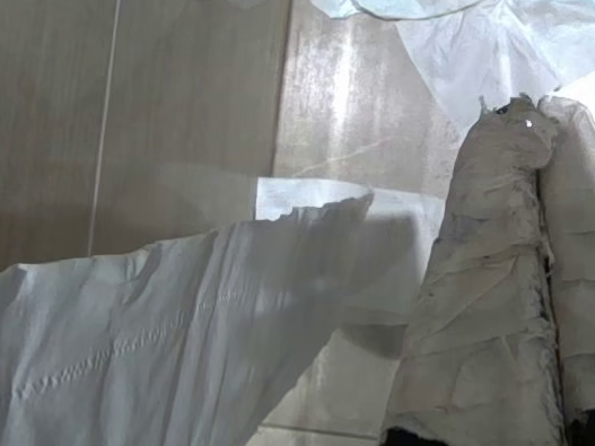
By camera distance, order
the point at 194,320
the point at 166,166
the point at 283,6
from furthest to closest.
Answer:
the point at 283,6, the point at 166,166, the point at 194,320

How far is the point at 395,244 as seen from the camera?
599mm

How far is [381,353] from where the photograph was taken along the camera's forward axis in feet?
1.96

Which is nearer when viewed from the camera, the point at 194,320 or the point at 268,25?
the point at 194,320

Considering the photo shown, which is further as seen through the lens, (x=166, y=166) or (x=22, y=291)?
(x=166, y=166)

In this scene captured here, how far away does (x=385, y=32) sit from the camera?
1.962ft

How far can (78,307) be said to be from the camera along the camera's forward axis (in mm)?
152

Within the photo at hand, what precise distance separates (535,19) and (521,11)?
0.01 meters

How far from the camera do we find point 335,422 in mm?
637

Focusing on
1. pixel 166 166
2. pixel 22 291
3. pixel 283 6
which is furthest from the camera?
pixel 283 6

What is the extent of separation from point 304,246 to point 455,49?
0.32m

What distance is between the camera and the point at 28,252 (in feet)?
1.05

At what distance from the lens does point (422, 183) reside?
59.9cm

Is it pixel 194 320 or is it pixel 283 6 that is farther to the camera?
pixel 283 6

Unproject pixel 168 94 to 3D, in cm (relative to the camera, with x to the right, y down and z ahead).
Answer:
(-6.8, -7.1, 42.3)

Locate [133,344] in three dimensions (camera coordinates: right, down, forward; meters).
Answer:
(-0.036, 0.028, 0.181)

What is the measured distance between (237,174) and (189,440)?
33.1cm

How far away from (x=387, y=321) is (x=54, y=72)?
35.9 cm

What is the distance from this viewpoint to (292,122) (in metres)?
0.62

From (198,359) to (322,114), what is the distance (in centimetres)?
41.0

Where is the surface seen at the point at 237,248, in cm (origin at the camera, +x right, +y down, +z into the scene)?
(-1.7, 0.8, 24.2)

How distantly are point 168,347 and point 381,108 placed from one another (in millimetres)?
431

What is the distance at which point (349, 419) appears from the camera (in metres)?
0.63
